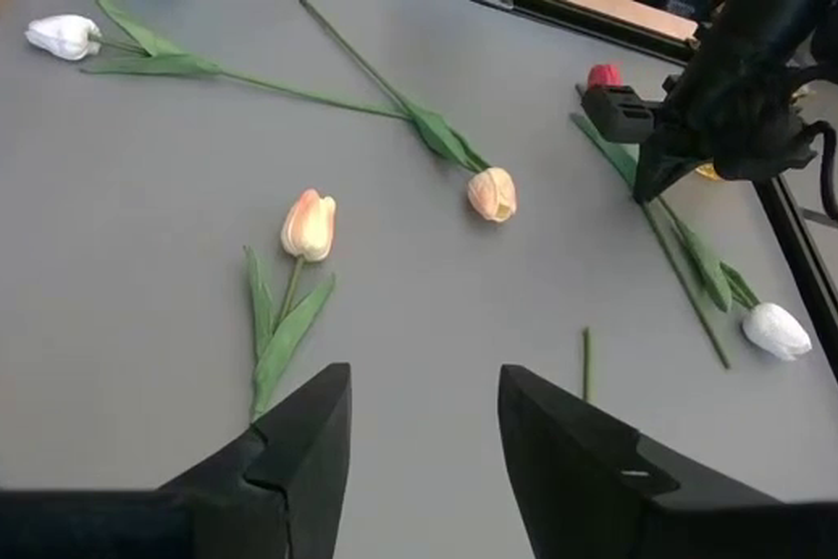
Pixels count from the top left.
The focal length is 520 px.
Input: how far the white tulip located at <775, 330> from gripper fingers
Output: My estimate: 40.2 cm.
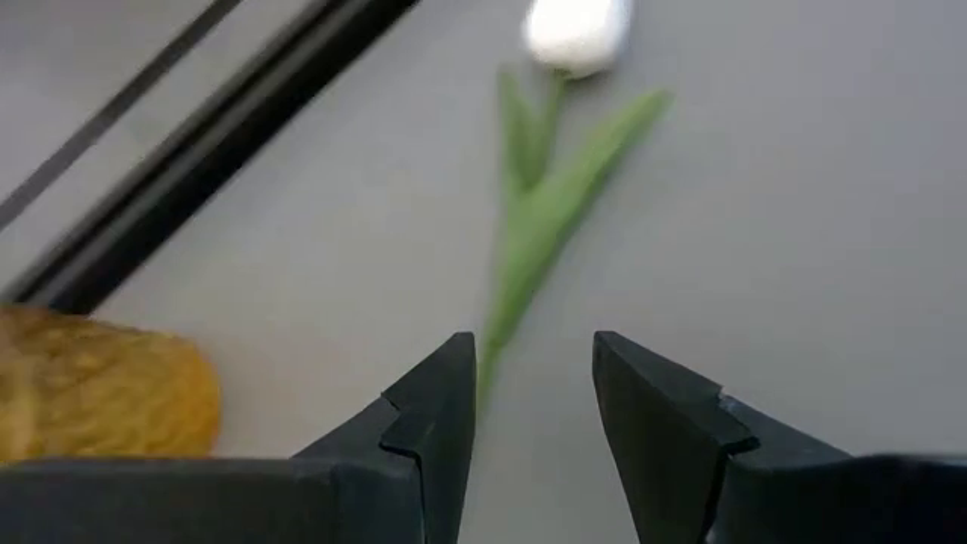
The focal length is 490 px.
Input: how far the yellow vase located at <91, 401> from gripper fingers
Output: My estimate: 12.7 cm.
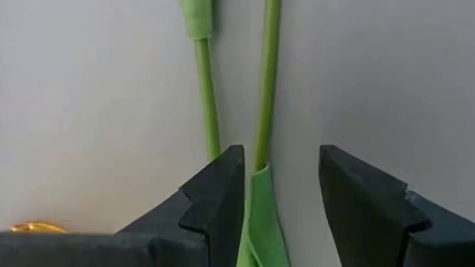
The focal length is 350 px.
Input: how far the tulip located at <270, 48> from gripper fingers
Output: My estimate: 3.8 cm.
